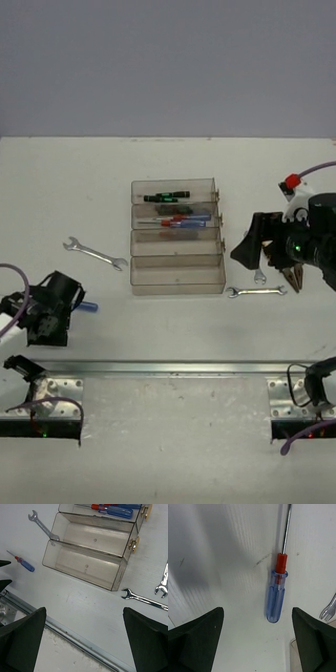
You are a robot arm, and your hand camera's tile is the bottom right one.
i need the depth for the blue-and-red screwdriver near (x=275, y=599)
approx. 19.3 centimetres
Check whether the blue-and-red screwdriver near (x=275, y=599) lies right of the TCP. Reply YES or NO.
YES
